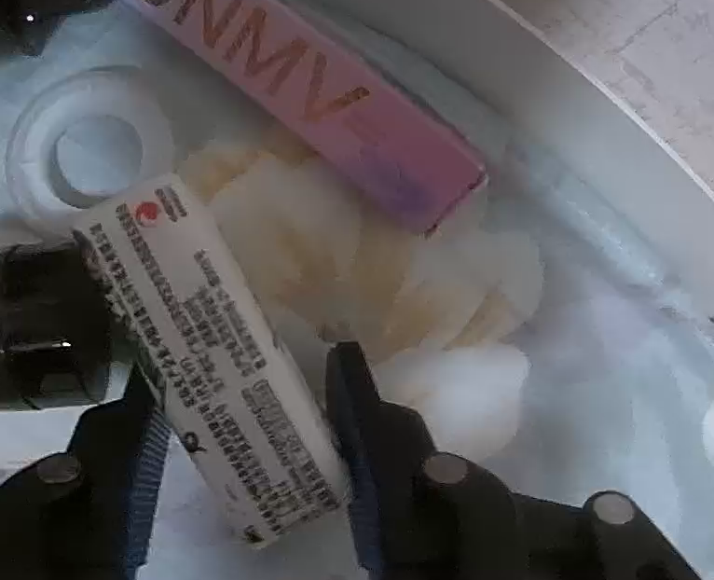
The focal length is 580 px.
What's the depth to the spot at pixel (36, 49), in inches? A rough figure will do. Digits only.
5
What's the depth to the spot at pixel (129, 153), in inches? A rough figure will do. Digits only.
5
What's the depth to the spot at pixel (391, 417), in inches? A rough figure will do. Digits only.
4
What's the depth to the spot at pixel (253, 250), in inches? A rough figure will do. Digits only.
5
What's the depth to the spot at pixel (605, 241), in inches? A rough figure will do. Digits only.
6
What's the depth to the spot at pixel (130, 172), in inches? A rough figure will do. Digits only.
5
